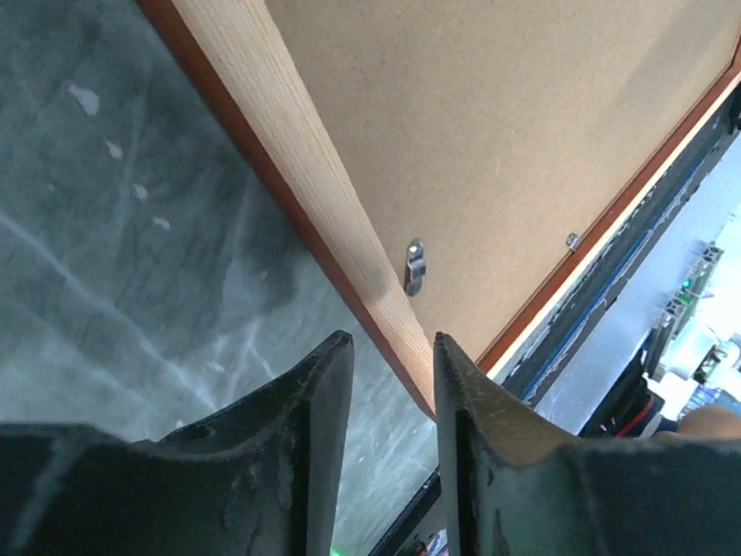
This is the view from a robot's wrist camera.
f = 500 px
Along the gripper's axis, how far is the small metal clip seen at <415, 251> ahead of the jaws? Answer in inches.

1.5

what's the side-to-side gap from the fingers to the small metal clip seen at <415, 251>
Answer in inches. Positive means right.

+0.3

